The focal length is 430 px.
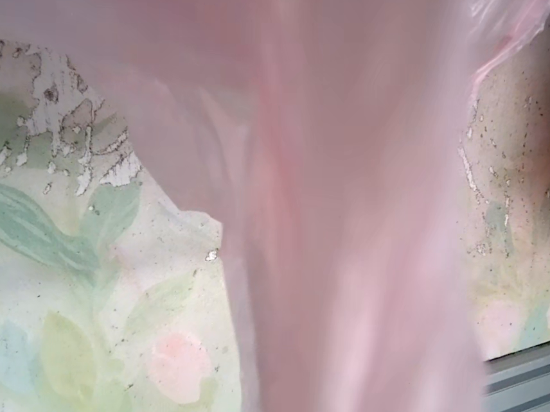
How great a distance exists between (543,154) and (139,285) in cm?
28.9

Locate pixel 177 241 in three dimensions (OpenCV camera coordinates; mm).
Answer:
(-51, 19, 223)

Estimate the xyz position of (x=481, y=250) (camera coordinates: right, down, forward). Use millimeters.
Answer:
(148, 32, 313)

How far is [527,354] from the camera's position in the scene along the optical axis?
362 millimetres

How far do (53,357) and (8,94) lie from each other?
0.382 feet

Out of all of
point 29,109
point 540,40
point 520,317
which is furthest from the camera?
point 520,317

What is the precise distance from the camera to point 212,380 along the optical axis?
244 mm

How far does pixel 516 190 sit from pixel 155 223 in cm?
25.3

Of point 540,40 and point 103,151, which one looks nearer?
point 103,151

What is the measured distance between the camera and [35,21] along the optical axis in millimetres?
185

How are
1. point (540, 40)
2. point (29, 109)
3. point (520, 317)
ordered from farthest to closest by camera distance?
point (520, 317) > point (540, 40) > point (29, 109)

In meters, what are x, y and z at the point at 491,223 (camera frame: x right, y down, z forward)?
(0.154, 0.014, 0.312)

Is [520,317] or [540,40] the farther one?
[520,317]

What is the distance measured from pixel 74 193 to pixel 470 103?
234 mm

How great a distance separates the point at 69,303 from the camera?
0.677 feet

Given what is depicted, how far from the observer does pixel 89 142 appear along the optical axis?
0.20 m

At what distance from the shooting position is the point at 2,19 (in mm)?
181

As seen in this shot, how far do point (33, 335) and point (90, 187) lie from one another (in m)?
0.07

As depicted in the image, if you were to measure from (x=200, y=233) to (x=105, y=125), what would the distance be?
67 mm

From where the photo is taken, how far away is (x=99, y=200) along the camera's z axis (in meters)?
0.20

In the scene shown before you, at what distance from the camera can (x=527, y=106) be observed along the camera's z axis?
304 mm

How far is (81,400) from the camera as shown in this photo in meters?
0.22
